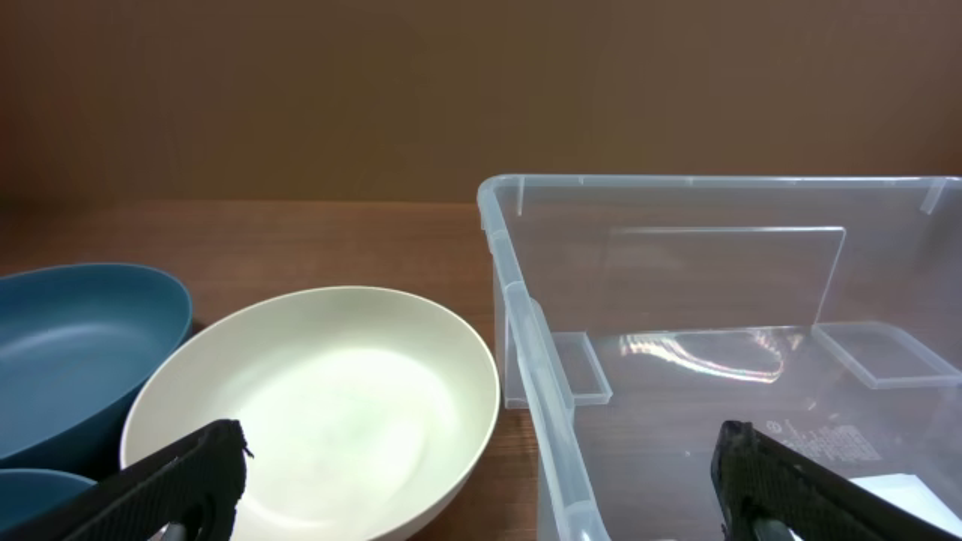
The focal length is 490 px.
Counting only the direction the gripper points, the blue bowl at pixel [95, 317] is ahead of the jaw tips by 0.250 m.
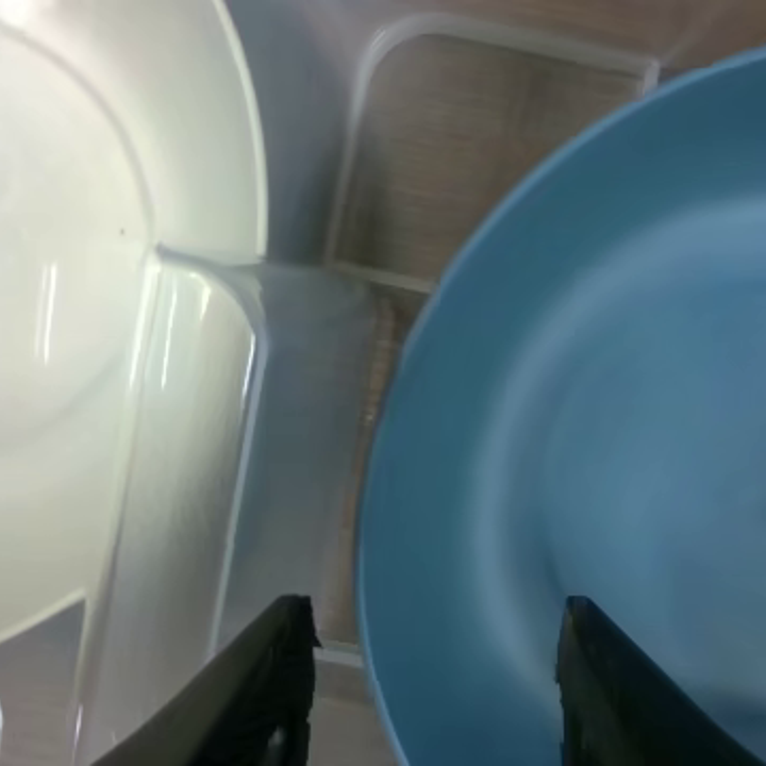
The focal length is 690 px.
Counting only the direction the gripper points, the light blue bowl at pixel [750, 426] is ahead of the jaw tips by 0.087 m.
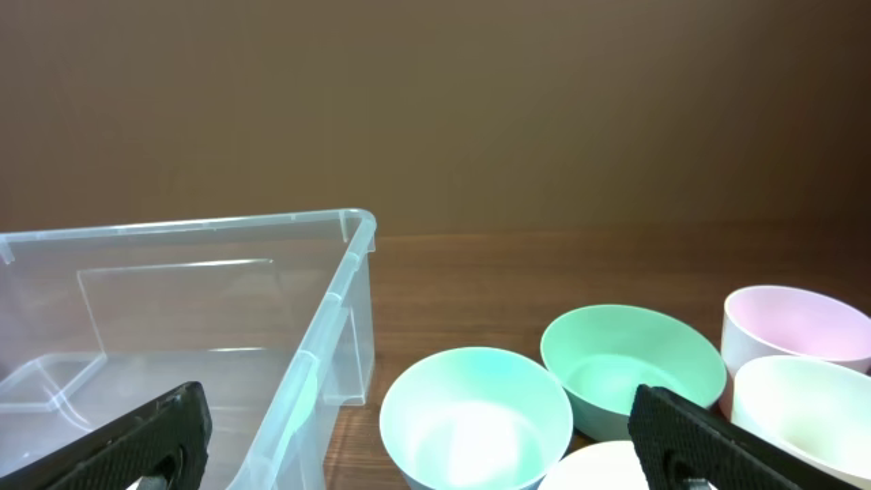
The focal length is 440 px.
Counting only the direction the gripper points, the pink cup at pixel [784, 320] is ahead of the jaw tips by 0.184 m.
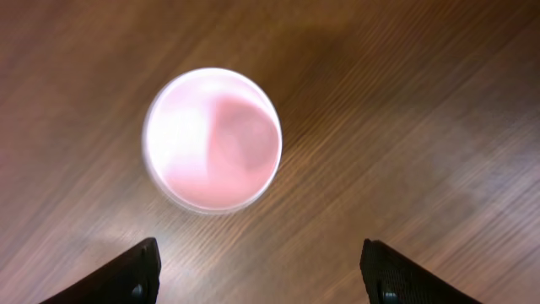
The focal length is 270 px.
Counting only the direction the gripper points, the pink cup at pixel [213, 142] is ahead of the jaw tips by 0.137 m.
